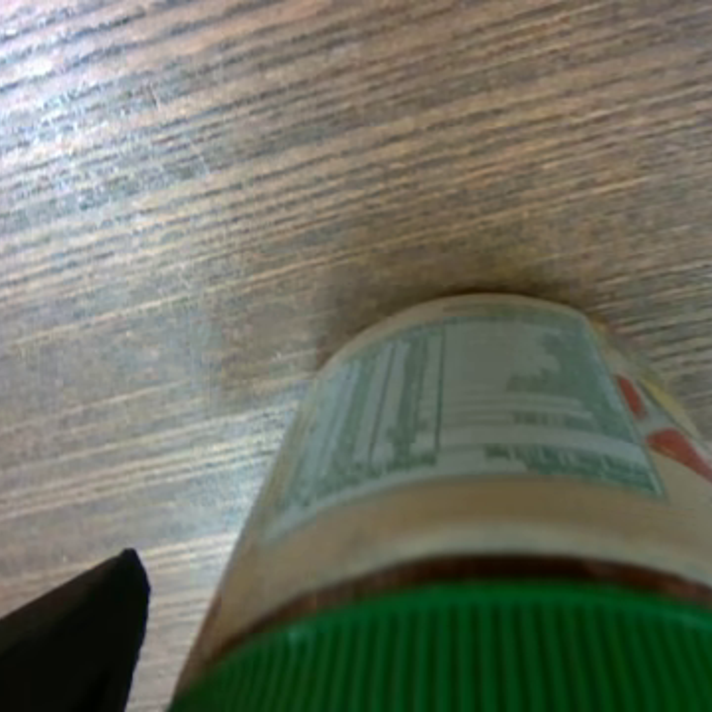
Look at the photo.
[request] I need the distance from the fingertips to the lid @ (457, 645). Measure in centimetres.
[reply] The gap from the gripper tips to the lid @ (457, 645) is around 4.8 centimeters.
